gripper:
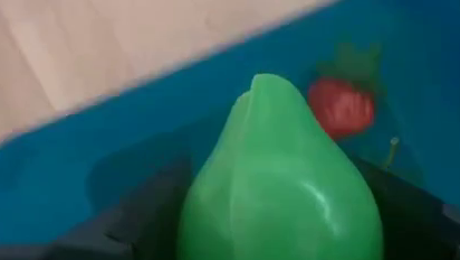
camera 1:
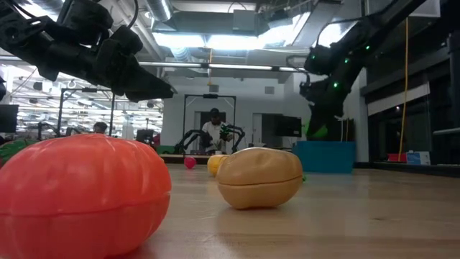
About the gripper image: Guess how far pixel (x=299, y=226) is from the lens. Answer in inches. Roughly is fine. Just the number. 3
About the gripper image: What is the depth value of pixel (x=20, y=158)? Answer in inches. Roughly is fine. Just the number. 5
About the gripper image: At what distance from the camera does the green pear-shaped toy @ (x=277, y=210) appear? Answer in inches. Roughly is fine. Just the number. 3
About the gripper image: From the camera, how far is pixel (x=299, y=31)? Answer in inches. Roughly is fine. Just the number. 6
